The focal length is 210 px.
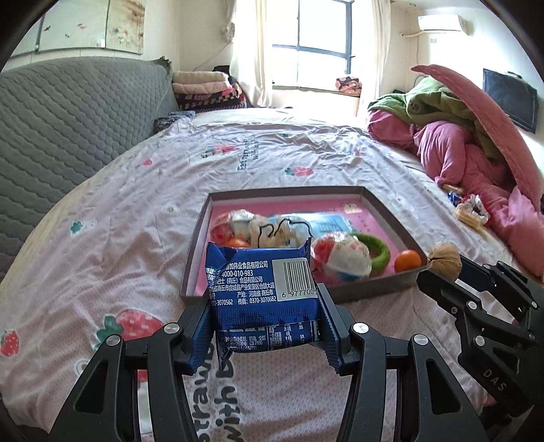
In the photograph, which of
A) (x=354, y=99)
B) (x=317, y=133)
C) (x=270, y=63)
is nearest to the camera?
(x=317, y=133)

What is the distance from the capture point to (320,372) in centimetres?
16.3

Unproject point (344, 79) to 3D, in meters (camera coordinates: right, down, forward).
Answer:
(1.047, -2.132, 2.203)

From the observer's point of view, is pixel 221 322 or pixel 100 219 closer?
pixel 221 322

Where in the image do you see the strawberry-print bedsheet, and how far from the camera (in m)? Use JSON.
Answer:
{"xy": [136, 211], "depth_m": 0.353}

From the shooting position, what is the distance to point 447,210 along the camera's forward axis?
0.38 m

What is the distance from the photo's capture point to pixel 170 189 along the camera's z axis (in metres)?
0.42

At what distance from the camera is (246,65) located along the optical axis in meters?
1.94

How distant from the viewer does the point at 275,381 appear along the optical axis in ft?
0.52

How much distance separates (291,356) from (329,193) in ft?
1.00

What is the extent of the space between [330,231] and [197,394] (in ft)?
0.93

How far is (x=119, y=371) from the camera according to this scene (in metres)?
0.05

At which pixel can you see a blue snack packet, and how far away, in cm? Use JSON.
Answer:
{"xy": [262, 292], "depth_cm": 9.7}

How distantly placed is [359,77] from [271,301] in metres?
3.44

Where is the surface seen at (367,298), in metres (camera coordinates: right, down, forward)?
(0.116, 0.077, 0.220)

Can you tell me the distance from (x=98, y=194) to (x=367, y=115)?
4.126 feet

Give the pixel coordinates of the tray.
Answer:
(391, 211)

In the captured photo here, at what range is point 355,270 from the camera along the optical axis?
0.20 m

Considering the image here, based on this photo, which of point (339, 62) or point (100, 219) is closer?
point (100, 219)

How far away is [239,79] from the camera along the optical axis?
202.4cm
